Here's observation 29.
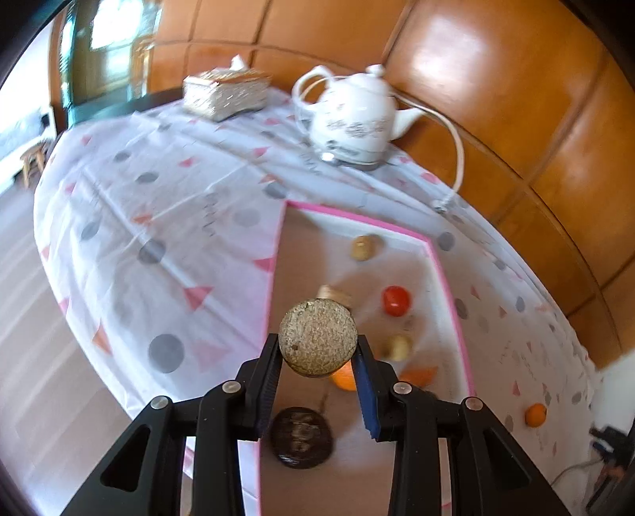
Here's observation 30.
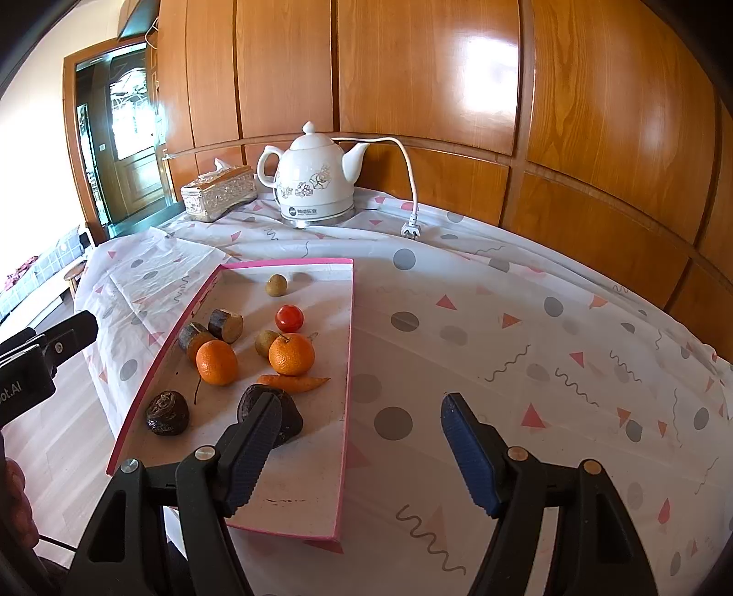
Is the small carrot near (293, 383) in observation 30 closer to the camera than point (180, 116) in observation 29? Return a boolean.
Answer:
true
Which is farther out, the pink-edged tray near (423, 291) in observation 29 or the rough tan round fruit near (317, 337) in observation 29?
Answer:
pink-edged tray
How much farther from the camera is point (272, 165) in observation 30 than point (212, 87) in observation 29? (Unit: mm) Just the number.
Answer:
364
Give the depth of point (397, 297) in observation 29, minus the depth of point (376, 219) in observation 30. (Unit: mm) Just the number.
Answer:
-294
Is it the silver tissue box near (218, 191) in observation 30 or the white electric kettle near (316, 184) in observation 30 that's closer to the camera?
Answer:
white electric kettle
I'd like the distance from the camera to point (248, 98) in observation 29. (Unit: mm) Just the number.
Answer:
418
